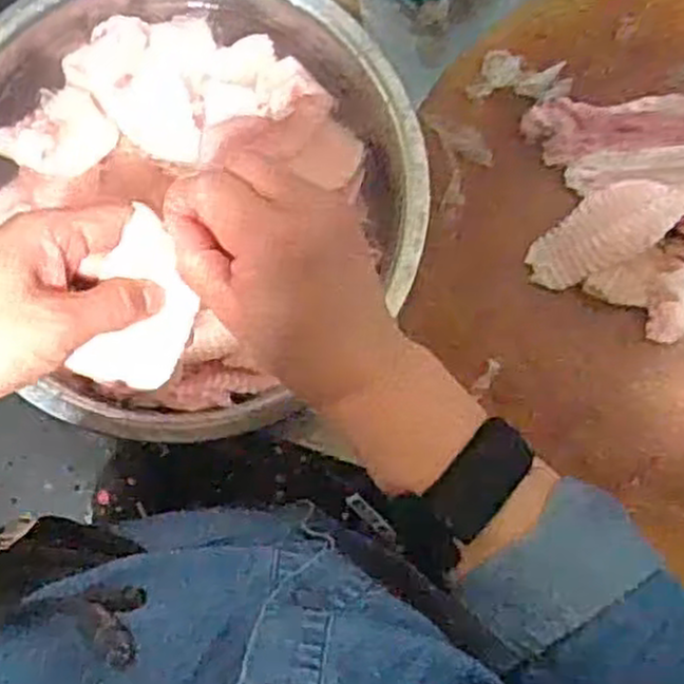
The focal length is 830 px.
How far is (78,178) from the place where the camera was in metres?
0.504

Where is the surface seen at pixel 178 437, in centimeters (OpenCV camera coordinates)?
(-9.3, 5.4, 46.0)

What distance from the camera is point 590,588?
0.333 m

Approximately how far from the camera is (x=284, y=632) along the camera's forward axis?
26.1 centimetres

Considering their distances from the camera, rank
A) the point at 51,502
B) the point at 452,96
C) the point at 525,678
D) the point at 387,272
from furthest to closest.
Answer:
1. the point at 51,502
2. the point at 452,96
3. the point at 387,272
4. the point at 525,678

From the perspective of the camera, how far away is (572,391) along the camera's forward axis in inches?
22.24

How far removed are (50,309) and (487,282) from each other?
316 millimetres

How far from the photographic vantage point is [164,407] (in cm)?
49.3

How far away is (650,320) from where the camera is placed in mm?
574

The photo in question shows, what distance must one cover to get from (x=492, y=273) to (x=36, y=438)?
3.082ft

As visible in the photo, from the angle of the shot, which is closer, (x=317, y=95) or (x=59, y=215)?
(x=59, y=215)

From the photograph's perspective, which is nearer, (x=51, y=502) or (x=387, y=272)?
(x=387, y=272)

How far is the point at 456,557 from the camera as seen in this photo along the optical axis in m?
0.352

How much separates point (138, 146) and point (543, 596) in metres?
0.358

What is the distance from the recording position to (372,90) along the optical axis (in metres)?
0.520

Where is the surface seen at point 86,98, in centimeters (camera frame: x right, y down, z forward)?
(-16.3, -15.4, 51.6)

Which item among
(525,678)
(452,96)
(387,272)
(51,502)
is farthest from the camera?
(51,502)

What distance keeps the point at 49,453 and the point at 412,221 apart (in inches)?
37.76

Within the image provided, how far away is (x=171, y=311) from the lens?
0.387m

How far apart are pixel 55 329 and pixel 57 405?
0.130 metres

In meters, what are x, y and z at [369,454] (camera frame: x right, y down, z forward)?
(0.011, 0.048, 0.358)

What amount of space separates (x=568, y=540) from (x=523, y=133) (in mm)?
323
